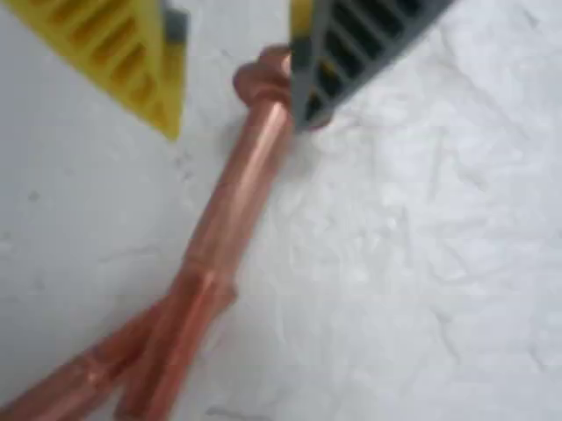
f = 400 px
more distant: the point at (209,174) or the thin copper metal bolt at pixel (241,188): The point at (209,174)
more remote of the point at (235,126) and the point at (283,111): The point at (235,126)
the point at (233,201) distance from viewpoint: 13 cm
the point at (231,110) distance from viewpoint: 16 cm
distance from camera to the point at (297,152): 17 cm
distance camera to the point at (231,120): 16 cm
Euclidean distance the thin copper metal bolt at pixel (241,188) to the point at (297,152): 5 cm
